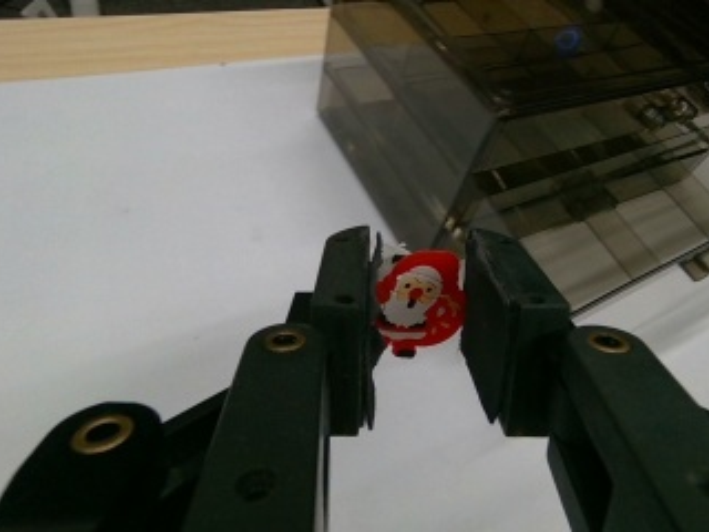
- Estimate, in the real 3D scene, the distance from the box near (581, 142) to the point at (568, 91).
- 4.3 cm.
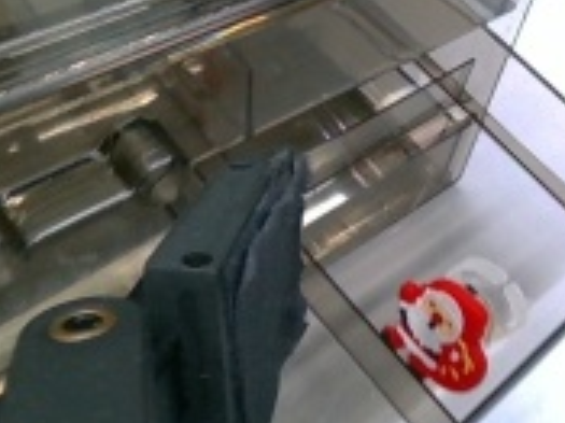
- Estimate, in the real 3D scene, the distance from the point at (205, 305) to the point at (292, 259).
- 2.5 cm.
